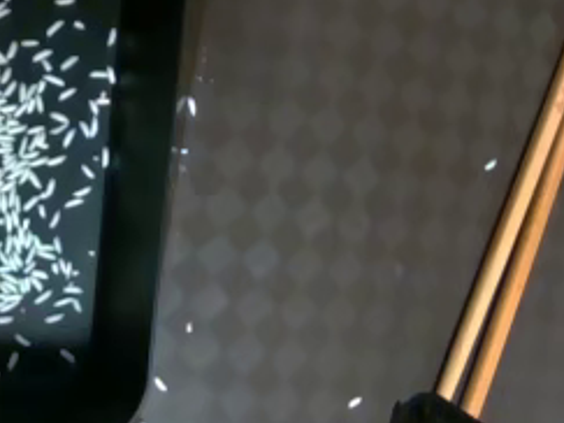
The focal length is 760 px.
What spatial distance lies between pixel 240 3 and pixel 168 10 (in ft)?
0.129

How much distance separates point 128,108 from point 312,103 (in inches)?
2.80

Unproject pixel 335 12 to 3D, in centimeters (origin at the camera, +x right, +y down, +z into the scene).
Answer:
(1.9, -7.4, 28.3)

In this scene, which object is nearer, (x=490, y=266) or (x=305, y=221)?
(x=305, y=221)

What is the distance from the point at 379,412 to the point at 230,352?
0.070m

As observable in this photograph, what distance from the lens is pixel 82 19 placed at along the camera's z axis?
24.2cm

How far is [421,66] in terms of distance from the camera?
302 mm

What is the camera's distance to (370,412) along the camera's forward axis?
31.0 cm

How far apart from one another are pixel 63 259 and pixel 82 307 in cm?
1.9

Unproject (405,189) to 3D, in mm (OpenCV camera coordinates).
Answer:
(46, -9, 305)

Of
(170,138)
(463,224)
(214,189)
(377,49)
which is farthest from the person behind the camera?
(463,224)

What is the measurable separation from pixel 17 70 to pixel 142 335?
0.096 m

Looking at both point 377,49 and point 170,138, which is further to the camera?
point 377,49

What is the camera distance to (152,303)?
243mm

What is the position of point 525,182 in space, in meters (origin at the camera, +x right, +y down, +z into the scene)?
(0.097, -0.012, 0.328)

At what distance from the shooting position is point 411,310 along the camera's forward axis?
1.027 ft

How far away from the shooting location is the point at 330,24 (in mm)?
283

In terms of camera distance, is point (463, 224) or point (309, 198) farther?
point (463, 224)

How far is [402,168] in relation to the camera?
303 millimetres

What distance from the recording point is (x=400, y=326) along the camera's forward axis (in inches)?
12.28

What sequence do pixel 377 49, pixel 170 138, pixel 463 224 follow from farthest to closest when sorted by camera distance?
pixel 463 224
pixel 377 49
pixel 170 138

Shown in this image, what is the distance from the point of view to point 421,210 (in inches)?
12.18

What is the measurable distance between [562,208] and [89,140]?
202 millimetres
